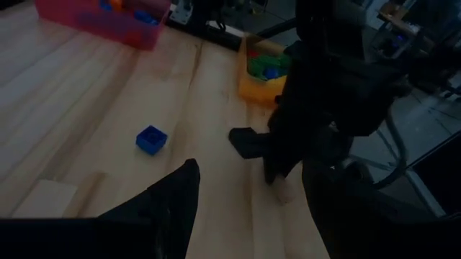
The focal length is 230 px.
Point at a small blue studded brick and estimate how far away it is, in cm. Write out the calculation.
Pixel: (151, 139)
Edge pixels: (140, 133), (161, 147)
Apparent span = sqrt((161 - 140)^2 + (147 - 133)^2) = 25 px
Actual span ≈ 3.7 cm
Distance from the camera = focal length * actual span / apparent span = 230 * 3.7 / 25 = 34.0 cm
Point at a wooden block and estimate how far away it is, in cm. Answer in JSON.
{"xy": [45, 203], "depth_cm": 25.7}
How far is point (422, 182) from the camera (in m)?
2.21
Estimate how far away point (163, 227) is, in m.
0.06
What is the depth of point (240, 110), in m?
0.51
